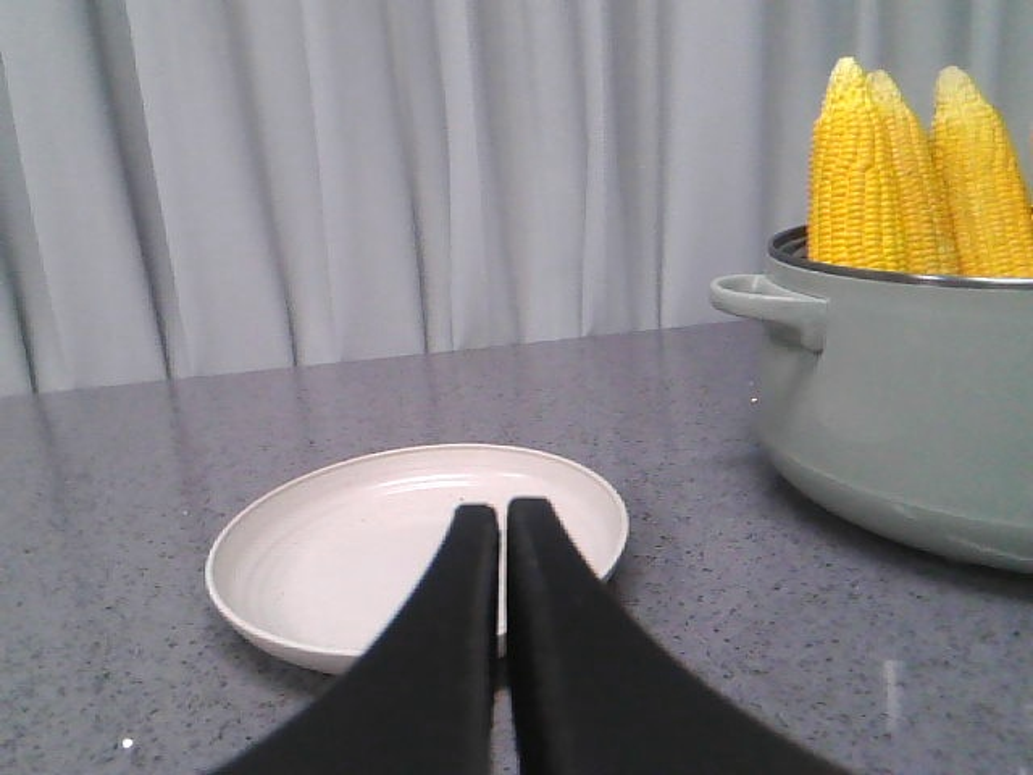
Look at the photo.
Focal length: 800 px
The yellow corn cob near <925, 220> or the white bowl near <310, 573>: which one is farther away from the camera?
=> yellow corn cob
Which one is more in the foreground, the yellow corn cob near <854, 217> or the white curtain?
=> yellow corn cob
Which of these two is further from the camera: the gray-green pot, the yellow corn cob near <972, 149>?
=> yellow corn cob
